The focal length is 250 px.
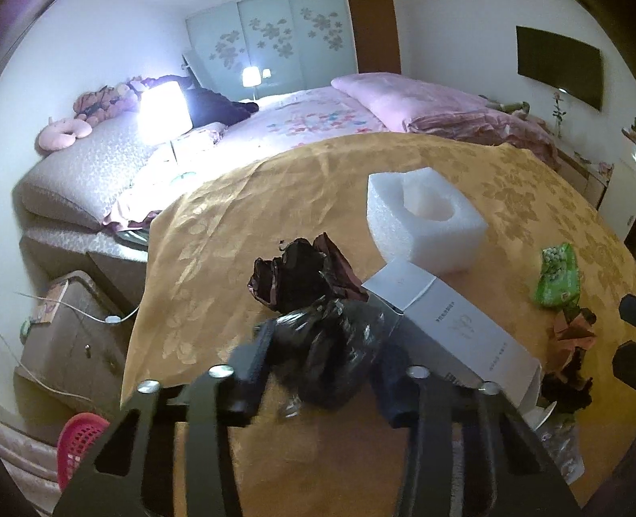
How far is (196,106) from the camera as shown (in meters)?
1.110

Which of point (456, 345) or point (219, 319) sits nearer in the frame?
point (456, 345)

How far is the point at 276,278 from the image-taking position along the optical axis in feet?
0.440

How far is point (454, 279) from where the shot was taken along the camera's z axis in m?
0.152

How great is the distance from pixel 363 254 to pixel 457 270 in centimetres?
6.9

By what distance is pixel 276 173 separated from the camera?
28.4cm

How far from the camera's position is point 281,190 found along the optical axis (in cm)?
25.4

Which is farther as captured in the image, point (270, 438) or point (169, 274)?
point (169, 274)

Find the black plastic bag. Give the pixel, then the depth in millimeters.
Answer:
(330,352), 91 millimeters

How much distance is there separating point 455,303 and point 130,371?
0.691 ft

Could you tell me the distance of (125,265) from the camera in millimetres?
638

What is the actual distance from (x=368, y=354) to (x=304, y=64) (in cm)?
368.9

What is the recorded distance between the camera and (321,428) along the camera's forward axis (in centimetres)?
10.0

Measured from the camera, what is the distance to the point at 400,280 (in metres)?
0.124

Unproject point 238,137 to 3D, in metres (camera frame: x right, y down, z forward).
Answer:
(-0.355, -0.540, 0.974)

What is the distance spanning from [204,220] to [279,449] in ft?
0.707

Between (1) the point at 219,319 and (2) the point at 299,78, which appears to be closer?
(1) the point at 219,319

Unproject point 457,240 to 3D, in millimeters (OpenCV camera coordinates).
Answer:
(83, -11, 130)
